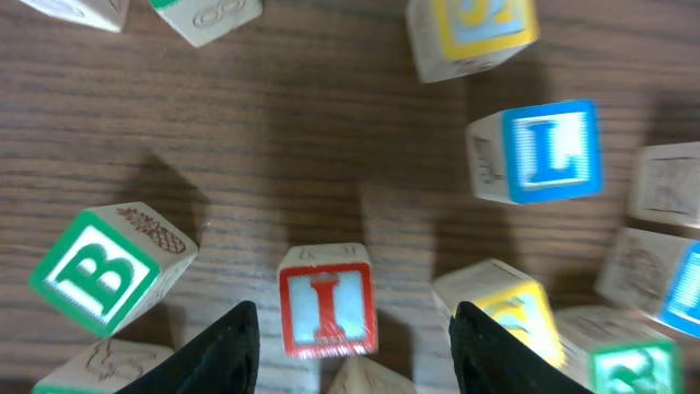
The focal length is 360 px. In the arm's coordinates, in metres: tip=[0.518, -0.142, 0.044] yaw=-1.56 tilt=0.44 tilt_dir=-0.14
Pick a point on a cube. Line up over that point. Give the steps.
Cube: pixel (533, 146)
Spot straight below the gripper: (346, 304)
Offset right in the picture ≈ 0.058 m
Offset up in the picture ≈ 0.049 m
Picture right, in the arm's axes = (cos(yaw), sin(yaw)) = (cos(-1.56), sin(-1.56)) = (0.011, -1.000)
Picture up, in the arm's axes = (-sin(yaw), cos(yaw)) = (1.000, 0.011)
Move = offset right × picture right + offset up × picture up = 0.058 × (0.011, -1.000) + 0.049 × (1.000, 0.011) = (0.050, -0.057) m
Goal = tip + move = (0.518, -0.142) + (0.050, -0.057) = (0.568, -0.199) m
Length of the move = √(0.050² + (-0.057)²) = 0.076 m
Already lined up (within 0.02 m)? 0.076 ≥ 0.02, so no
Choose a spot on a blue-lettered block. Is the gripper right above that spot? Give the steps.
Blue-lettered block: pixel (648, 282)
Spot straight below the gripper: (346, 304)
Offset right in the picture ≈ 0.107 m
Offset up in the picture ≈ 0.004 m
Picture right, in the arm's axes = (cos(yaw), sin(yaw)) = (cos(-1.56), sin(-1.56)) = (0.011, -1.000)
Picture up, in the arm's axes = (-sin(yaw), cos(yaw)) = (1.000, 0.011)
Move = offset right × picture right + offset up × picture up = 0.107 × (0.011, -1.000) + 0.004 × (1.000, 0.011) = (0.005, -0.107) m
Goal = tip + move = (0.518, -0.142) + (0.005, -0.107) = (0.523, -0.249) m
Length of the move = √(0.005² + (-0.107)²) = 0.107 m
Lined up (within 0.02 m)? 0.107 ≥ 0.02, so no
